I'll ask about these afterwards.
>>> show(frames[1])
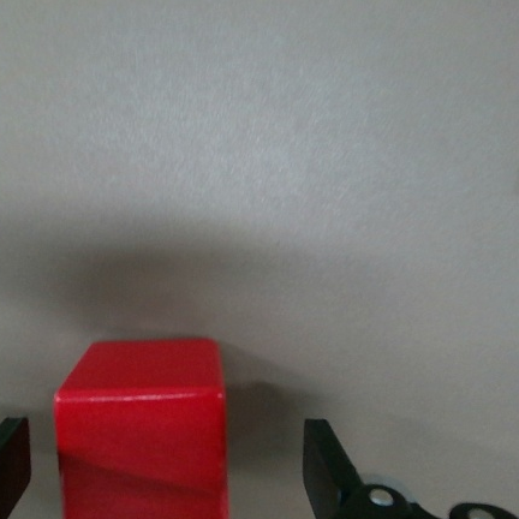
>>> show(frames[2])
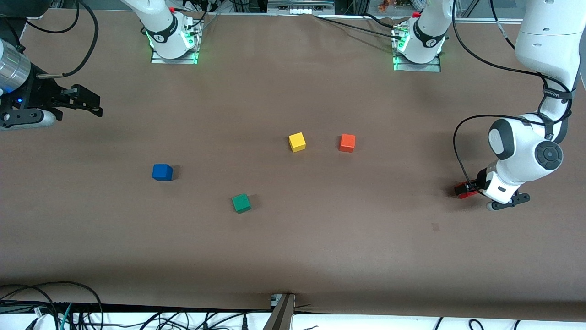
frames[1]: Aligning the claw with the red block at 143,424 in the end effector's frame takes 5 millimetres to the left and 16 millimetres up.
